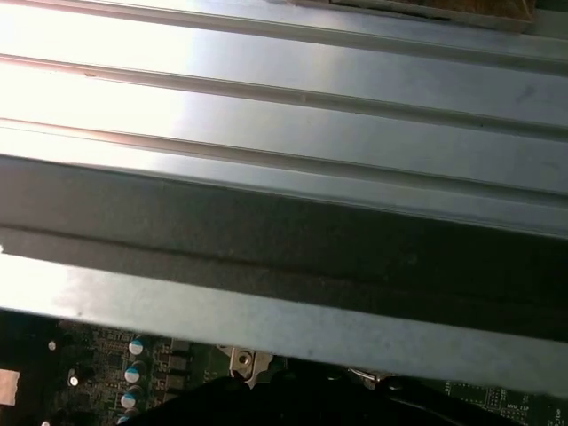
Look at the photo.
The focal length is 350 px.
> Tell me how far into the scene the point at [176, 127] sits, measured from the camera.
Roughly 21.7 cm.
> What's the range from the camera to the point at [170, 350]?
Around 19.2 cm.
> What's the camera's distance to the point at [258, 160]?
21.7 cm or so.
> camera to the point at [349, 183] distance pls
The camera is 21.4 cm from the point at [349, 183].
